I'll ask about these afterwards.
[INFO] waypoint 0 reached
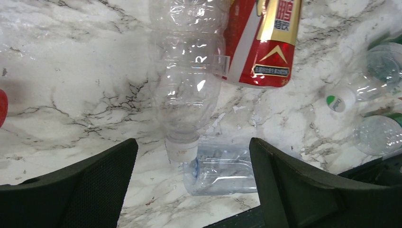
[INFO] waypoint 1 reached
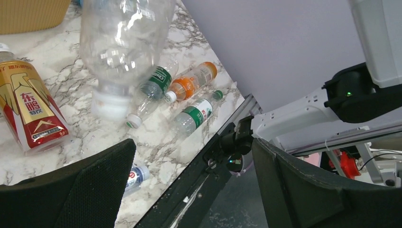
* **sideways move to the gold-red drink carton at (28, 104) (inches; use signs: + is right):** -10
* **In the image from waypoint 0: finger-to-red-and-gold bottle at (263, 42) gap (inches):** 4
